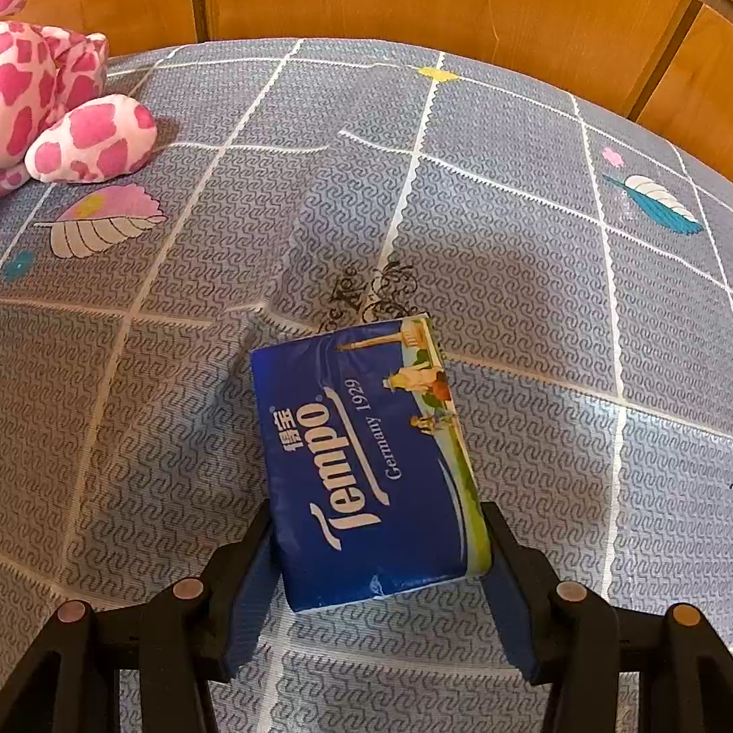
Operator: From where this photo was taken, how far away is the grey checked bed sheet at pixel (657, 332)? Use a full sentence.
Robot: Along the camera's viewing axis, the grey checked bed sheet at pixel (657, 332) is 6.4 inches out.
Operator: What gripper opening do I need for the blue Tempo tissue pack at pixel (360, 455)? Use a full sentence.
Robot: In reality, the blue Tempo tissue pack at pixel (360, 455) is 2.0 inches wide.
